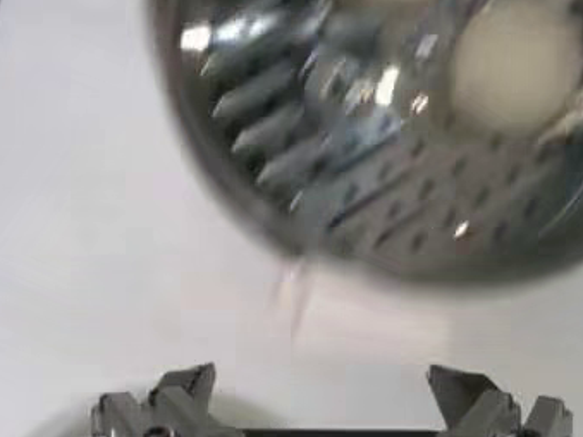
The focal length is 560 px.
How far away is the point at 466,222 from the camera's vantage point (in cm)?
34.1

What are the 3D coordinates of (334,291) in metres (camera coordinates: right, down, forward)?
(0.036, 0.062, 0.476)

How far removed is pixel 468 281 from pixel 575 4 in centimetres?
20.5

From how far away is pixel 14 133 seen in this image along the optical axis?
46.0 centimetres

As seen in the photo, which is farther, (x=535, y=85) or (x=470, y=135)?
(x=470, y=135)

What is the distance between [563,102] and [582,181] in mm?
47

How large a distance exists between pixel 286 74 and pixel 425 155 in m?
0.10

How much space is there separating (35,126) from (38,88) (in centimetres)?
3.1

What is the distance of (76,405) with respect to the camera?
17.52 inches

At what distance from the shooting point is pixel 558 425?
0.16 meters

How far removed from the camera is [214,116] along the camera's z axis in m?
0.33

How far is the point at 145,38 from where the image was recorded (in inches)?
18.87

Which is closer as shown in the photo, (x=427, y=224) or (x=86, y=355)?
(x=427, y=224)

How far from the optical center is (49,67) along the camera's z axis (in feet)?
1.54

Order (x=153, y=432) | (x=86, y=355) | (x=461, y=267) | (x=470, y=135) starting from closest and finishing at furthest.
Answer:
(x=153, y=432) < (x=461, y=267) < (x=470, y=135) < (x=86, y=355)

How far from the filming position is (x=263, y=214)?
277 mm

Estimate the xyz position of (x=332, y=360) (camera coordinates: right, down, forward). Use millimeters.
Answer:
(35, 120, 471)
